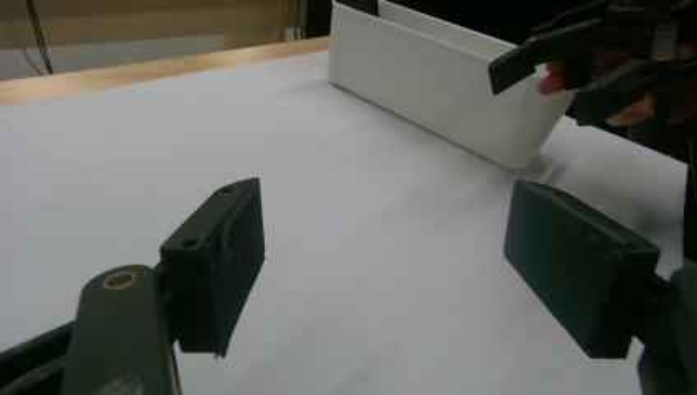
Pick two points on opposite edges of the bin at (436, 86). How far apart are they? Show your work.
True size ≈ 26.0 cm
Edge pixels: (332, 19), (552, 127)
Apparent size = √((552 - 332)² + (127 - 19)²) = 245 px
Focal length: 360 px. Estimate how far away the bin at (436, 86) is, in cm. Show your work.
Distance from the camera = focal length · true size / apparent size = 360 · 26.0 / 245 = 38.2 cm
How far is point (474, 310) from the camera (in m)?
0.222
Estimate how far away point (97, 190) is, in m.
0.244
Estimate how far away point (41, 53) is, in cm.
116.4
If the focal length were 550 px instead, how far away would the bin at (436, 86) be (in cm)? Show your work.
Distance from the camera = focal length · true size / apparent size = 550 · 26.0 / 245 = 58.4 cm
